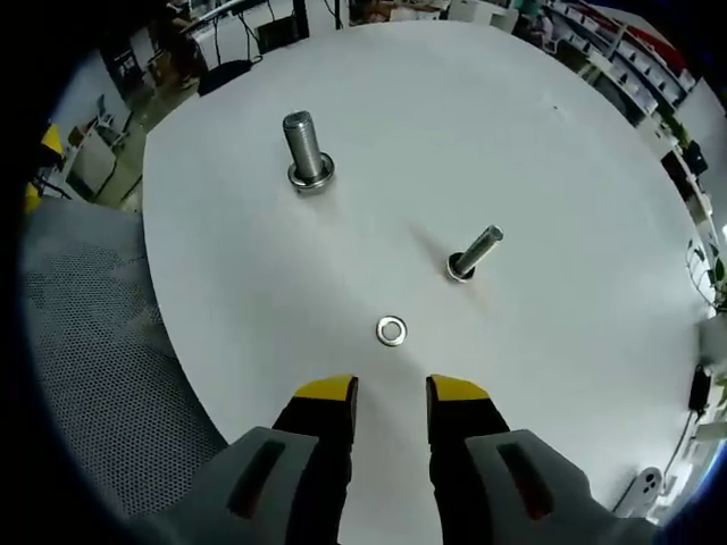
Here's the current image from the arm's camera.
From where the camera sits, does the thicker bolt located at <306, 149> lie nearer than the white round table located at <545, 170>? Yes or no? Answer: yes
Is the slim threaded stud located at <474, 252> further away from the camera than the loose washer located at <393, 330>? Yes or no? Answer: no
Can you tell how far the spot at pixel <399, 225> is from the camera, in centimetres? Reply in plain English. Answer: The estimated depth of the spot at pixel <399, 225> from the camera is 17.2 cm.
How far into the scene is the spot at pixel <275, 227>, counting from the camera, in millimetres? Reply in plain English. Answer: The distance from the camera to the spot at pixel <275, 227> is 170 mm.
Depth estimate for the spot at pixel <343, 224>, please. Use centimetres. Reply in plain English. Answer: The distance from the camera to the spot at pixel <343, 224> is 17.2 cm.
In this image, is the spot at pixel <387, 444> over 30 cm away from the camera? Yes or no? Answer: no
